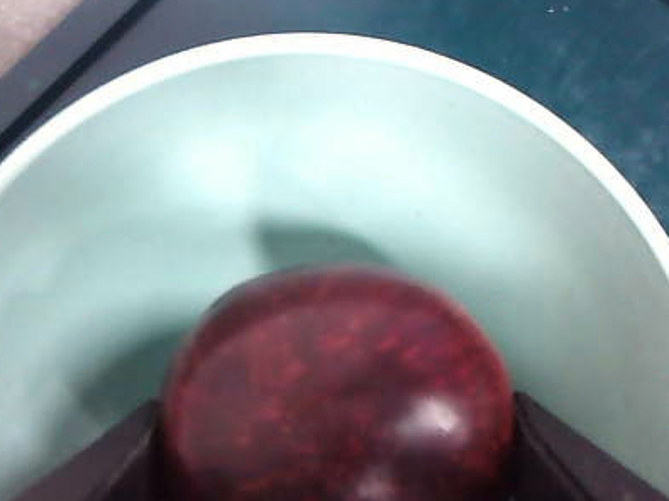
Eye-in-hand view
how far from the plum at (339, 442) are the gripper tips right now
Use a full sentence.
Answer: The plum at (339, 442) lies roughly 2.3 centimeters from the fingertips.
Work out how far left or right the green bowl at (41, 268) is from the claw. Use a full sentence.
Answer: For the fingers to line up with the green bowl at (41, 268), the hand should shift 5.1 centimeters left.
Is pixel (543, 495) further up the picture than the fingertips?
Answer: No.
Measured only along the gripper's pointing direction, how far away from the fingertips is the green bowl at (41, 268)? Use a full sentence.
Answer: The approach-axis offset between the TCP and the green bowl at (41, 268) is 1.3 centimeters.
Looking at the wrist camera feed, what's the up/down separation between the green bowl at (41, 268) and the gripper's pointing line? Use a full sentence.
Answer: The TCP, moving up or down in the tool frame to center on the green bowl at (41, 268), needs to go 2.1 centimeters up.
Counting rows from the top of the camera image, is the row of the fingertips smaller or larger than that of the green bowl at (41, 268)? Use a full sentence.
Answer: The row number is larger for the fingertips.
